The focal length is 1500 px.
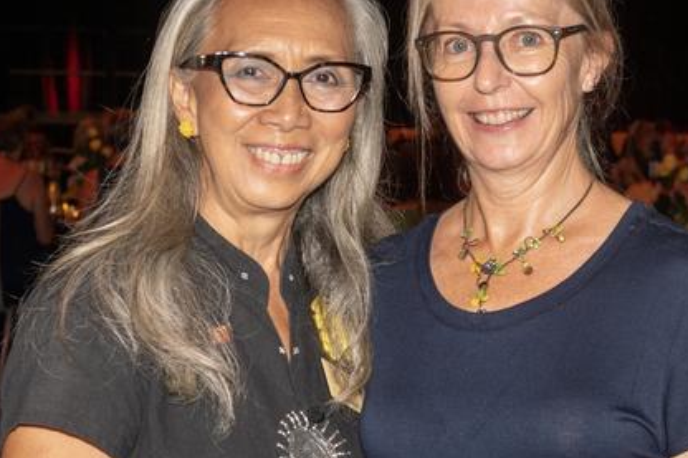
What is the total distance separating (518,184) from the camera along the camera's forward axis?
7.21ft

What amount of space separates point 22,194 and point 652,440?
6600 millimetres

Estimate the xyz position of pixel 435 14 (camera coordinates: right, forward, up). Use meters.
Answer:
(0.13, 2.18, 0.31)

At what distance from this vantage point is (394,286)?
229 centimetres

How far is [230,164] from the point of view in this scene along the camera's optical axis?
205 centimetres

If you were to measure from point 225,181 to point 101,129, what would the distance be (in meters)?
7.54

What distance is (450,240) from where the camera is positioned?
232 centimetres

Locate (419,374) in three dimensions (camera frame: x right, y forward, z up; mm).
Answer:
(106, 2120, -205)

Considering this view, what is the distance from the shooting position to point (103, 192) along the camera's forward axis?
7.93ft

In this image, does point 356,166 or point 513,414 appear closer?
point 513,414

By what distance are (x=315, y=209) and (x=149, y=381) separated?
26.0 inches

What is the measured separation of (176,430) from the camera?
1.86 m

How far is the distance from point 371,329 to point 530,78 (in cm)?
44

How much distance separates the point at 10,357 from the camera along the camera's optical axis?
1830mm

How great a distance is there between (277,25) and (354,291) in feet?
1.47

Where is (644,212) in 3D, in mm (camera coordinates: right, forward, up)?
(419, 2090, 23)

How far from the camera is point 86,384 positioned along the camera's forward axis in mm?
1784

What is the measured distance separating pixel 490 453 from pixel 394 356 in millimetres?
252

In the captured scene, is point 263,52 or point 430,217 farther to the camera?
point 430,217

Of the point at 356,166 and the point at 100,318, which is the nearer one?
the point at 100,318

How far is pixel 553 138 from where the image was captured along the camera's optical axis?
84.2 inches
